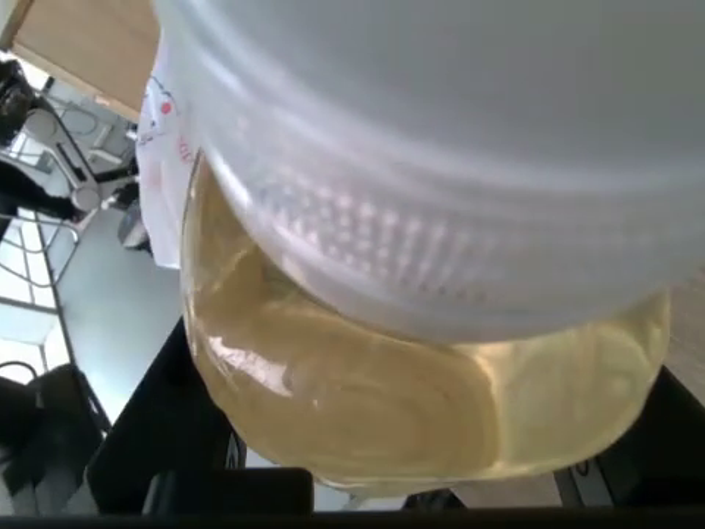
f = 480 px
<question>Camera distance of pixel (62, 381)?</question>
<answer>57.6 cm.</answer>
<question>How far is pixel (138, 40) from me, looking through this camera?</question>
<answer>80.4 cm.</answer>
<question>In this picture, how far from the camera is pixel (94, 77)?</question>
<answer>80.0 cm.</answer>
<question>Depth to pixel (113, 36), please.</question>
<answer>78.2 cm.</answer>
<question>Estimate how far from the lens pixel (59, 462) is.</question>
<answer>50.1 cm.</answer>
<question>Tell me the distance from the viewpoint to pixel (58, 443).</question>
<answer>51.5 cm.</answer>
